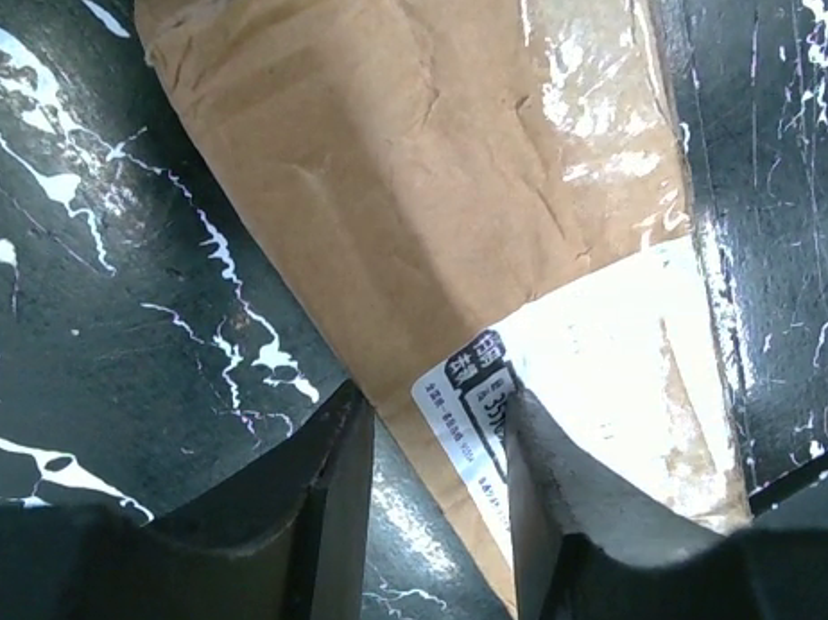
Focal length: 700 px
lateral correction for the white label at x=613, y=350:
3 cm right
